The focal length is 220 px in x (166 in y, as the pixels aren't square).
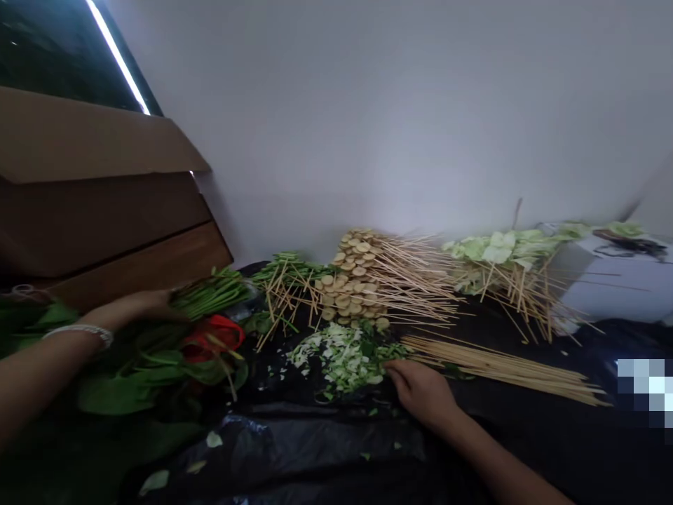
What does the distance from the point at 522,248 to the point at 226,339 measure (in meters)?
0.665

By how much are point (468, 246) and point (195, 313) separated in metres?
0.632

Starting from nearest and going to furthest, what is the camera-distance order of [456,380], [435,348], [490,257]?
1. [456,380]
2. [435,348]
3. [490,257]

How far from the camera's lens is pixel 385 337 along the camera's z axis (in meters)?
0.437

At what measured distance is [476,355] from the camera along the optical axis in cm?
37.0

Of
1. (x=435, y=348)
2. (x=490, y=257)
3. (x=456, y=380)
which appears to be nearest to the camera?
(x=456, y=380)

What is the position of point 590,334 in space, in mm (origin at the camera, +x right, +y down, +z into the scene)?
(508, 216, 366)

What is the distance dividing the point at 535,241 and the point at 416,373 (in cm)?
45.2

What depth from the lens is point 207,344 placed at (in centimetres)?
39.4

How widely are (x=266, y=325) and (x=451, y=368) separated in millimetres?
368

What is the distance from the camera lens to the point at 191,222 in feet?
2.114

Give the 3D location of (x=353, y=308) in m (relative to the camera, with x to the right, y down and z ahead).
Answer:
(0.041, 0.162, 0.473)

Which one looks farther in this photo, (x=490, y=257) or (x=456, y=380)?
(x=490, y=257)

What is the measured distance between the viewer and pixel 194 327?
46.5cm

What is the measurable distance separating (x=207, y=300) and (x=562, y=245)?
0.780 m

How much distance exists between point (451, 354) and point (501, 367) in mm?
82

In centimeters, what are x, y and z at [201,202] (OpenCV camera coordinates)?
(-36.2, -18.2, 66.2)

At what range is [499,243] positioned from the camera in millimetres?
467

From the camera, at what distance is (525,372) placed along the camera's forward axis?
326 mm

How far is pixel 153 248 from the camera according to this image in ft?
1.900

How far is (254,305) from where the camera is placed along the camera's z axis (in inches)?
22.01

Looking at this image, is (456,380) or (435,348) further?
(435,348)
